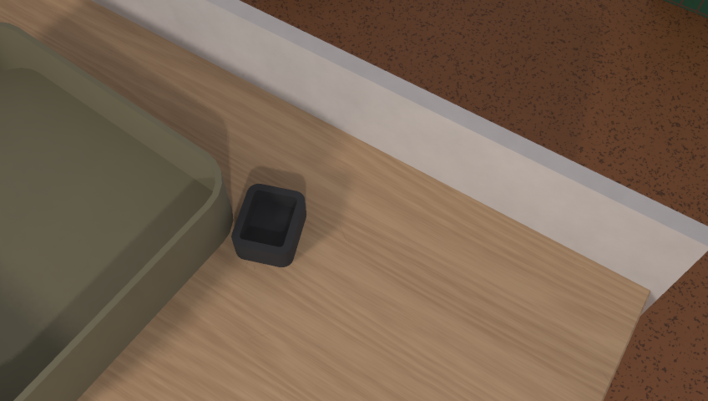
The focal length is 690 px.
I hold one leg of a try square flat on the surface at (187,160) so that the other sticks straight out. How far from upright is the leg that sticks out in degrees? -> 90
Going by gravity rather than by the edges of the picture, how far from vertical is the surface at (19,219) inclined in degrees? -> 90
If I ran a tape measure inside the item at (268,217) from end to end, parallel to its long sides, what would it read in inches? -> 2.4
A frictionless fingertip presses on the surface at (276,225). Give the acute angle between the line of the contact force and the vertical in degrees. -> 0
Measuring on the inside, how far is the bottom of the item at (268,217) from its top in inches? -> 0.9
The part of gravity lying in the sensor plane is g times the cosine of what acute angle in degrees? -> 60
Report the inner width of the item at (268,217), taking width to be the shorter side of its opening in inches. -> 1.9
